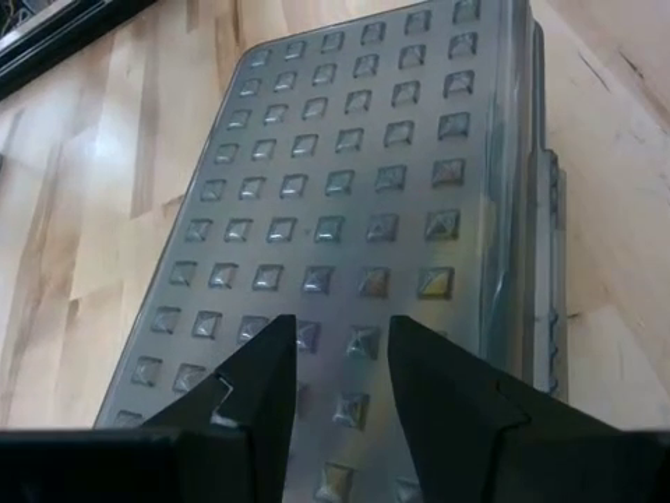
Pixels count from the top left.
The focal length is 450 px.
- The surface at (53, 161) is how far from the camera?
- It's 0.295 m away.
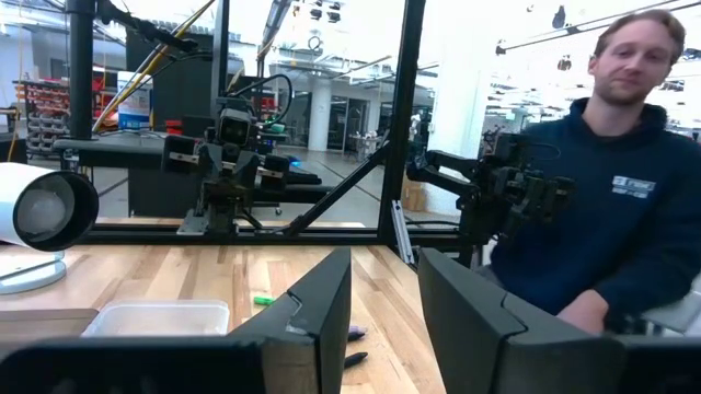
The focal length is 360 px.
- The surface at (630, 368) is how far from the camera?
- It's 0.036 m away.
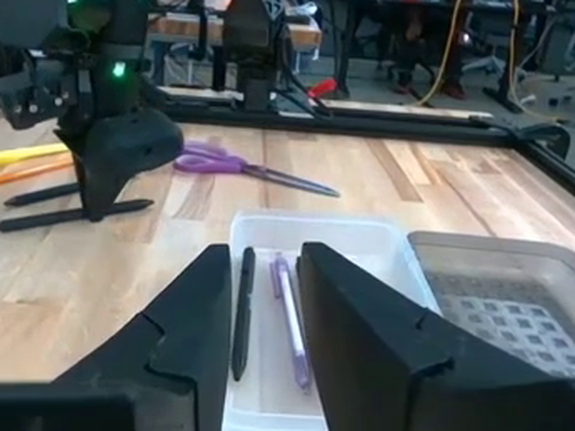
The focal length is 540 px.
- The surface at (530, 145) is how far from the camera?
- It's 0.730 m away.
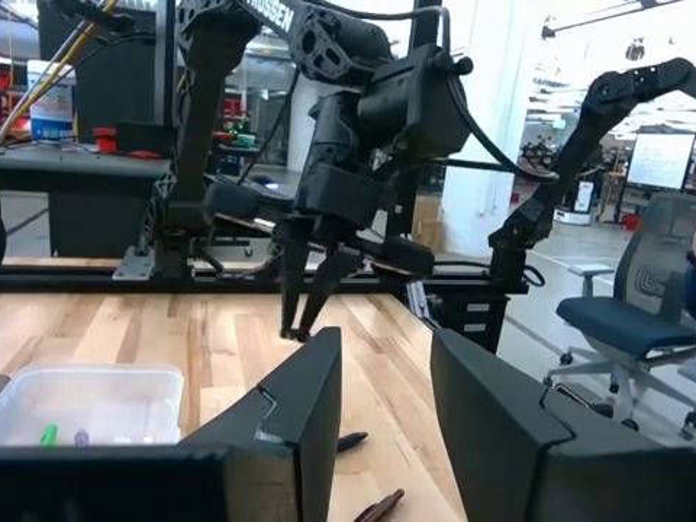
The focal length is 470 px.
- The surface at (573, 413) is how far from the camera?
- It's 0.066 m away.
